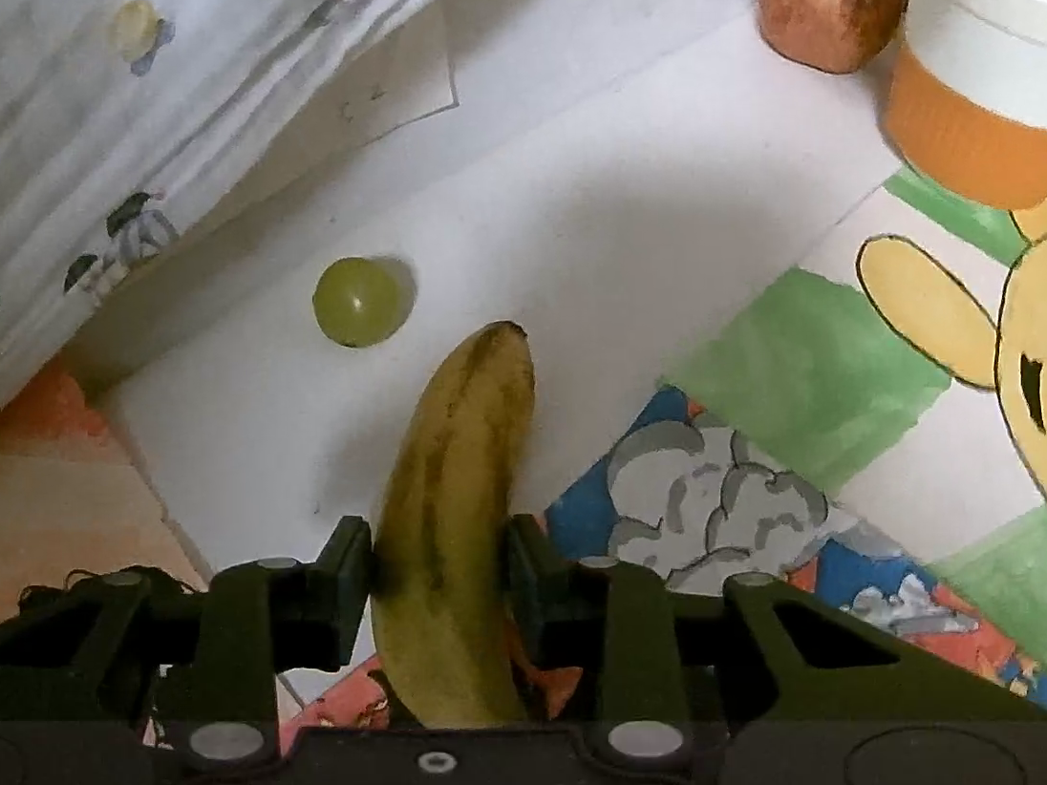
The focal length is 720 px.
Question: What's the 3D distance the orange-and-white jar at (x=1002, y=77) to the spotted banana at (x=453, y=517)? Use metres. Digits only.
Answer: 0.215

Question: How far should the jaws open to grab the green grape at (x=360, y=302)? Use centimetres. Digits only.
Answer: 2.6

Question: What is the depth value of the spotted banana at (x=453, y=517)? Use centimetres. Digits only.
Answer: 13.2

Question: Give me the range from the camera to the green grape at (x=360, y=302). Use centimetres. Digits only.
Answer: 20.3

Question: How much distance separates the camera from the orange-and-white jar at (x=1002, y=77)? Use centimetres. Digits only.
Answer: 15.9

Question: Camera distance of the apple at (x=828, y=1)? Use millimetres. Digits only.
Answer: 225

